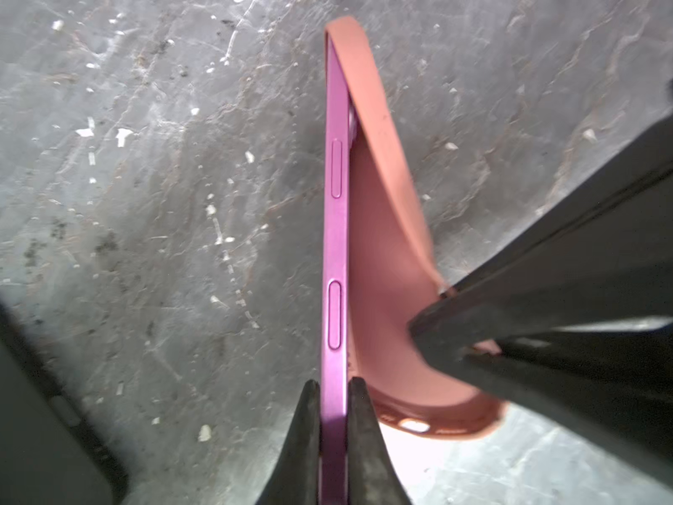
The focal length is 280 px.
The depth of the surface at 294,111 is 6.6 inches.
The depth of the surface at 438,96 is 6.5 inches.
The depth of the surface at 269,407 is 6.0 inches.
The depth of the surface at 572,368 is 3.1 inches.
The depth of the surface at 132,339 is 6.3 inches.
